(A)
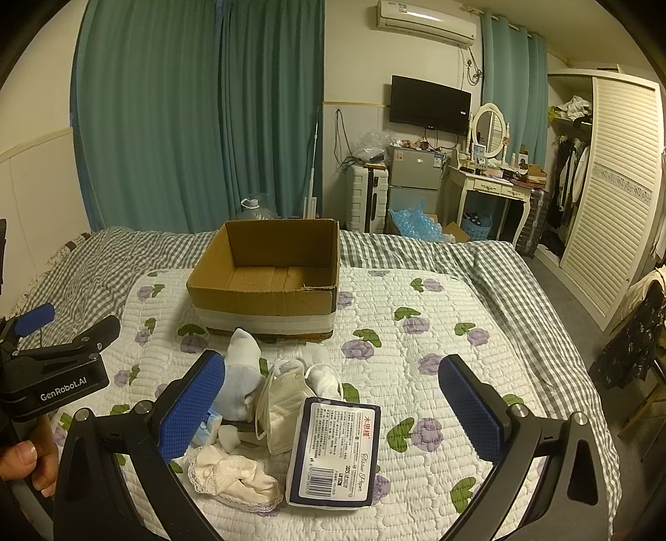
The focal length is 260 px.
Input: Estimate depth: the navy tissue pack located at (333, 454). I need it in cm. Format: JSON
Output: {"answer_cm": 20.3}
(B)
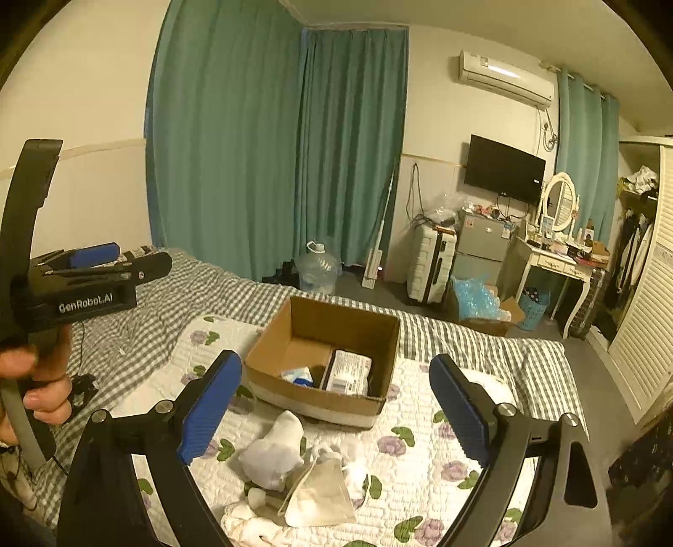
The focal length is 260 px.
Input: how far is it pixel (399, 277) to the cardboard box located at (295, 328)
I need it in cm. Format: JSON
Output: {"answer_cm": 197.3}
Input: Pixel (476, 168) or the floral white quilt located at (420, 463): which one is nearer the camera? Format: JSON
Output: {"answer": "floral white quilt located at (420, 463)"}
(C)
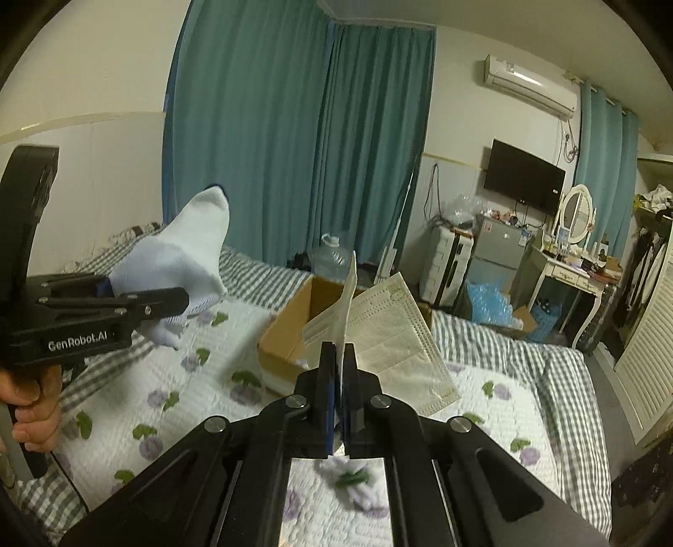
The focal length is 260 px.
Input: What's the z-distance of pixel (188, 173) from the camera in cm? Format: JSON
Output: {"answer_cm": 99.9}
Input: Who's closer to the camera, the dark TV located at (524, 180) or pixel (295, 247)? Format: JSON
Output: {"answer": "dark TV located at (524, 180)"}
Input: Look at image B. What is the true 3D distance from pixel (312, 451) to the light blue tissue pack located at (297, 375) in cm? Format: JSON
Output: {"answer_cm": 14.7}
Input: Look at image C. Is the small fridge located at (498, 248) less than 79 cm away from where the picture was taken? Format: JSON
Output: {"answer": false}
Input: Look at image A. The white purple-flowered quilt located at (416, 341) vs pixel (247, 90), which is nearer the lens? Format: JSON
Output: {"answer": "white purple-flowered quilt located at (416, 341)"}
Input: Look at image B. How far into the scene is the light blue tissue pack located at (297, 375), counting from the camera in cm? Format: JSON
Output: {"answer_cm": 44.8}
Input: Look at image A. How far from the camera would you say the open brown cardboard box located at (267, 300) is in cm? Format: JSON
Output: {"answer_cm": 33.0}
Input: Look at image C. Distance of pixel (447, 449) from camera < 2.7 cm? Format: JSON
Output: {"answer": false}
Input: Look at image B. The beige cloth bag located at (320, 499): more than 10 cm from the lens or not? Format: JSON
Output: {"answer": true}
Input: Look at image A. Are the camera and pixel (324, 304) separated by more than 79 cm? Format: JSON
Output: {"answer": false}
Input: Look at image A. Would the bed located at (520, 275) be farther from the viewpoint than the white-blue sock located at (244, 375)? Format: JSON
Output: {"answer": true}
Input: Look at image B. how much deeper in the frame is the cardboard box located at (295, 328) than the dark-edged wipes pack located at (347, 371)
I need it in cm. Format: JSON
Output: {"answer_cm": 13.0}
